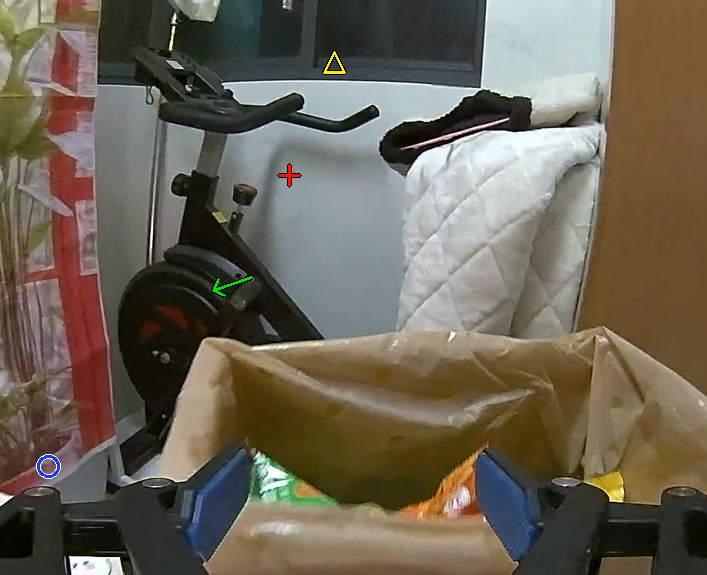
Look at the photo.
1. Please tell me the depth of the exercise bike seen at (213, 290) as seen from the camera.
1.185 meters.
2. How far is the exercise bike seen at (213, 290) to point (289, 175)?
0.411 meters.
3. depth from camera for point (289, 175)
1.417 meters.
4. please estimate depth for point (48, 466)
0.909 meters.
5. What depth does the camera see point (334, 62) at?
1.425 meters.
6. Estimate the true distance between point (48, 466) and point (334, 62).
1.248 meters.
